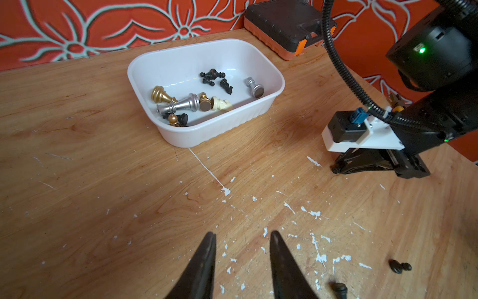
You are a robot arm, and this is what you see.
<question>For the black pawn seen at <395, 266>, the stationary target, which direction must the white storage box seen at <171, 67> be moved horizontally in the image? Return JSON.</question>
<answer>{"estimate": "right"}</answer>
<question>As seen in the frame, should the white storage box seen at <171, 67> be carried up or down to reach the black pawn seen at <395, 266>? Return JSON.</question>
<answer>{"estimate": "down"}</answer>
